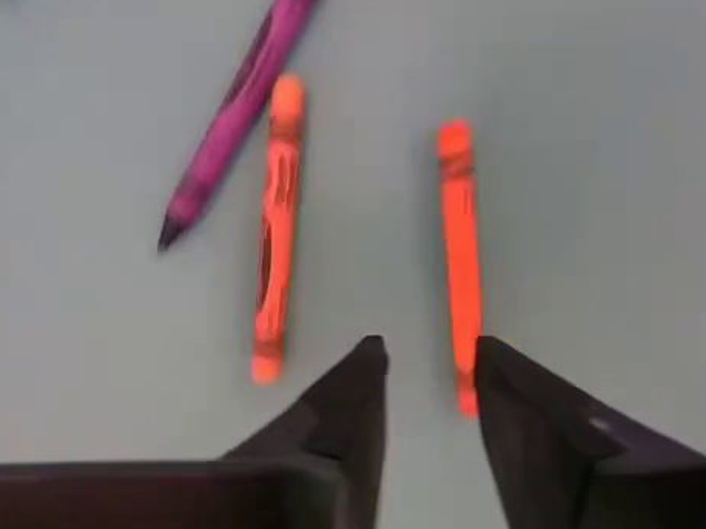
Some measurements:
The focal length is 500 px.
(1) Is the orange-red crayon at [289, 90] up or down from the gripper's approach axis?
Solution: up
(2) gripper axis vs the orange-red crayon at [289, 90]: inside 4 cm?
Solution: no
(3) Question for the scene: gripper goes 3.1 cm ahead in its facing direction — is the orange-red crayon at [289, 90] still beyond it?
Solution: yes
